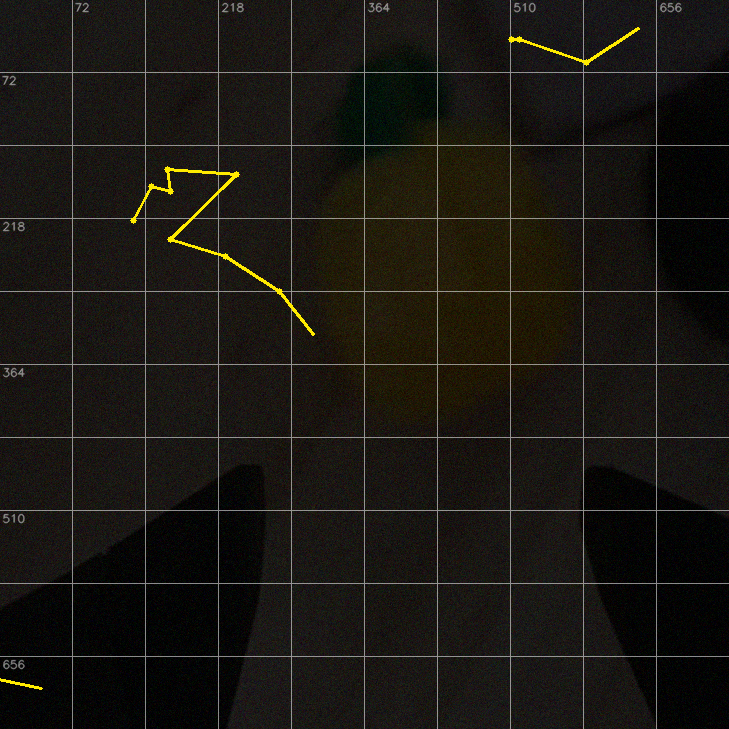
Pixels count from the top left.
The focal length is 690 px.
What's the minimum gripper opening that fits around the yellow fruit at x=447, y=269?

My estimate is 4.3 centimetres.

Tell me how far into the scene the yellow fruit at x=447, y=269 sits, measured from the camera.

About 11.6 centimetres.

